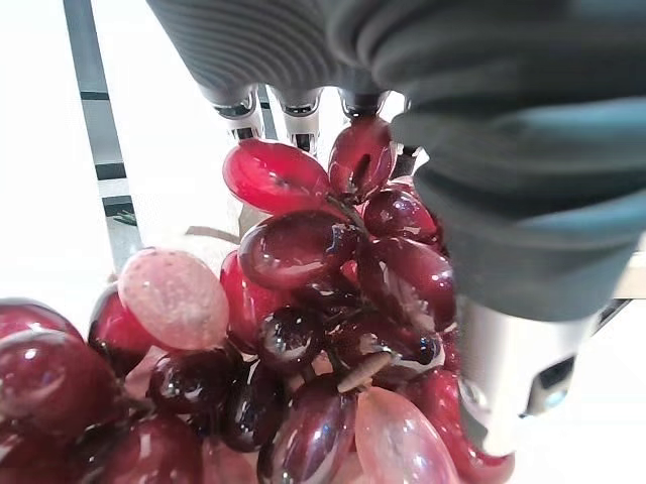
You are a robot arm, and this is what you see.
distance from pixel 46,385 to pixel 299,119 (centimeters) = 11.0
farther one between pixel 303,457 and pixel 609,197 = pixel 303,457
line length pixel 183,449 to pixel 258,403 (centimeters) = 2.0
deeper of pixel 299,119 and pixel 46,385 = pixel 299,119
pixel 197,38 distance from viewpoint (centimeters) = 6.7
3D dist pixel 609,197 to pixel 303,457 (centimeters) = 8.3
depth to pixel 258,403 (centimeters) = 8.5
